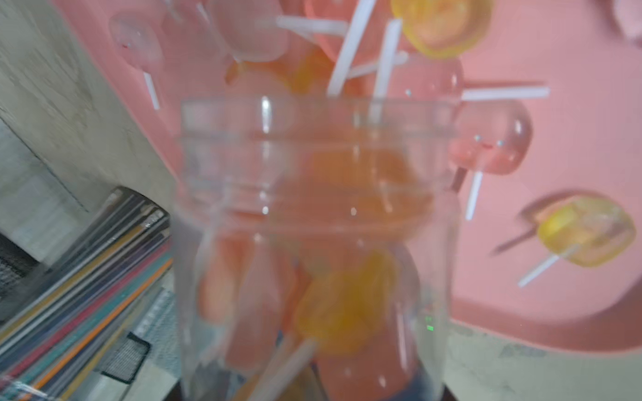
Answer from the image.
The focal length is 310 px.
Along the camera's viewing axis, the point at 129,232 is 9.8in out.
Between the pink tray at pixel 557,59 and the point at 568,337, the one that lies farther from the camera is the point at 568,337.
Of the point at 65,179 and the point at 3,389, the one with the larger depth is the point at 65,179.
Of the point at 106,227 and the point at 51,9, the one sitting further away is the point at 106,227.
